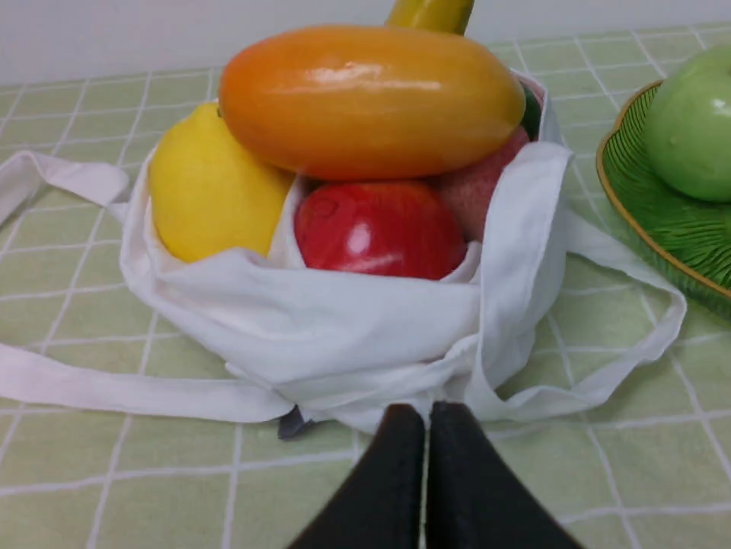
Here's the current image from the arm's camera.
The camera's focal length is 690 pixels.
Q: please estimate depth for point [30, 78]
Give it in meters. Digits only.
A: 0.524
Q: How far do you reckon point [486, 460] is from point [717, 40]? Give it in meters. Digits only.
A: 0.518
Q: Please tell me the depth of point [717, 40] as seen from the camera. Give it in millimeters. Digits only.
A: 502
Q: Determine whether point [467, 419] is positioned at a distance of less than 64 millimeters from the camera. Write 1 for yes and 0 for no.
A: 0
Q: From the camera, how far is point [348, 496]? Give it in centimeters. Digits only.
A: 8.5
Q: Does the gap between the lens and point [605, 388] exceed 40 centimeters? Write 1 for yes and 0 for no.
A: 0
